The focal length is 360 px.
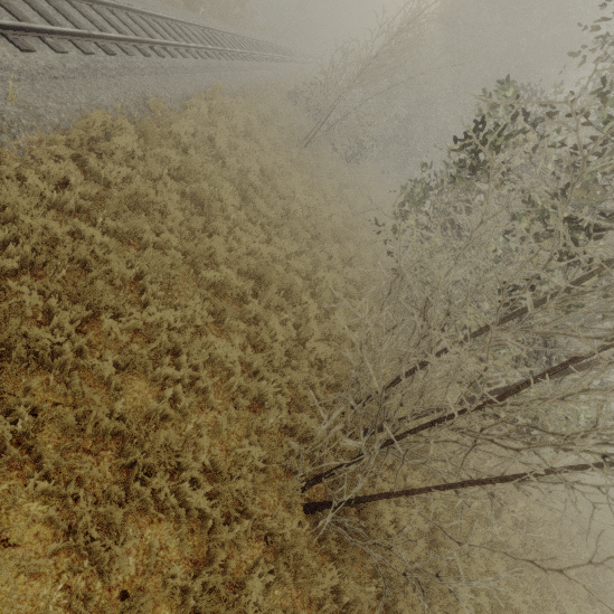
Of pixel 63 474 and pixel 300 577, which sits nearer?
pixel 63 474

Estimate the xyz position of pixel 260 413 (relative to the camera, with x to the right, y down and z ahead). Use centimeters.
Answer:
(-88, 195, 651)

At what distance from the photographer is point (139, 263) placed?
20.9 ft

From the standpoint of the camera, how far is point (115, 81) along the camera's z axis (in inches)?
360

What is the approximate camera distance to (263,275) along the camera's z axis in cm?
858

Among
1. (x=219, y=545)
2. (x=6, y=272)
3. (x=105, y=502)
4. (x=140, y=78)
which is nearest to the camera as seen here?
(x=105, y=502)

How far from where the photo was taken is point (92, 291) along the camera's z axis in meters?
5.05

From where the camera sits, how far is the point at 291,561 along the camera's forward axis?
475 cm

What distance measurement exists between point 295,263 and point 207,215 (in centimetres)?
266

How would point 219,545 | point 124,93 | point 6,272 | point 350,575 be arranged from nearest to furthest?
point 219,545, point 6,272, point 350,575, point 124,93

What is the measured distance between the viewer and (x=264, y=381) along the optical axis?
6478mm

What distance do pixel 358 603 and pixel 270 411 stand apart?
3011mm

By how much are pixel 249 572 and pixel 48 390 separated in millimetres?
3535

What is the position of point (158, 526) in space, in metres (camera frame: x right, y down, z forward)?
(-1.85, 2.71, 4.30)

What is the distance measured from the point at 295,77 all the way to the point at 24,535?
3478 cm

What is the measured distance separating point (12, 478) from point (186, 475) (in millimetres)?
1839

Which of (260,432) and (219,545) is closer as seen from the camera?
(219,545)

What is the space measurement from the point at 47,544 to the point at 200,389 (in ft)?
8.63

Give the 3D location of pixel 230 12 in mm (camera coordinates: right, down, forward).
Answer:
(-5541, -21167, 25664)

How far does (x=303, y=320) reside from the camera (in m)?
8.85

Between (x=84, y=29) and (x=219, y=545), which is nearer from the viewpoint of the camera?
(x=219, y=545)

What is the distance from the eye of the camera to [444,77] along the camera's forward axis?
2617 centimetres

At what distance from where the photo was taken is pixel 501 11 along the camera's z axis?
2183cm
